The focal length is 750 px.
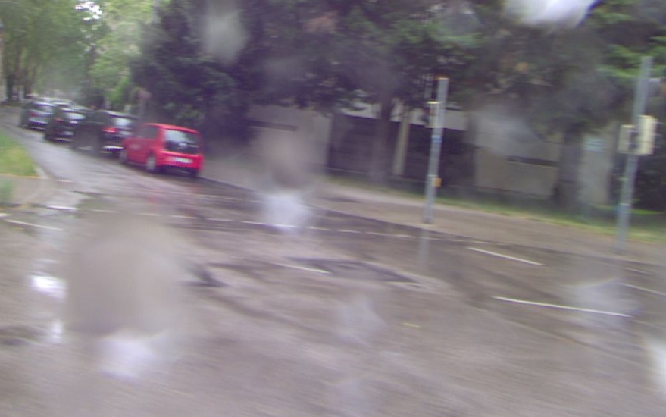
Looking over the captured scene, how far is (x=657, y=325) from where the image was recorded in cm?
927

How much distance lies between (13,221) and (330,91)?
23.5 meters

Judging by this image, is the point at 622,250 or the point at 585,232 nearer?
the point at 622,250

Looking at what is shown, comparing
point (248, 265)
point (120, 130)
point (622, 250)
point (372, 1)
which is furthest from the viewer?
point (120, 130)

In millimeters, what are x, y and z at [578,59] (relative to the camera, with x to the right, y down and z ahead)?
(6987, -4175, 22424)

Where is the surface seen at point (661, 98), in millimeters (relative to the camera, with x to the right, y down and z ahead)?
(8764, -2934, 21447)

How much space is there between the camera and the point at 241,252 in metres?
9.75

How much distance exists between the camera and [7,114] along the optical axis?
34.9ft

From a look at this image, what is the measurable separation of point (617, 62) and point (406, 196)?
7.20m

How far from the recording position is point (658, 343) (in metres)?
8.09

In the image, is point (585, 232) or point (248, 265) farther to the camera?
point (585, 232)

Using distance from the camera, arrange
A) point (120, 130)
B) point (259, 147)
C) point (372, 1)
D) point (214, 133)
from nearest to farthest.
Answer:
point (372, 1)
point (120, 130)
point (214, 133)
point (259, 147)

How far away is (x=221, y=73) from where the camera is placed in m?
29.8

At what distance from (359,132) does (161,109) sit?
1047 centimetres

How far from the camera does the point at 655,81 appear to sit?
18.0 m

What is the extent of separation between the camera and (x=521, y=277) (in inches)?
475

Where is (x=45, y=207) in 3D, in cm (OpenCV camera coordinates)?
(-439, 0, 1097)

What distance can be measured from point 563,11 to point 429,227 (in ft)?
26.5

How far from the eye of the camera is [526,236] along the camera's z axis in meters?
19.1

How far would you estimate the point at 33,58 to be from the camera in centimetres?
1071

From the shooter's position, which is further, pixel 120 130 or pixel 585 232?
pixel 120 130

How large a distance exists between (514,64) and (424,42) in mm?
2824

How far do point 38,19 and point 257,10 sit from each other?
19.7 metres
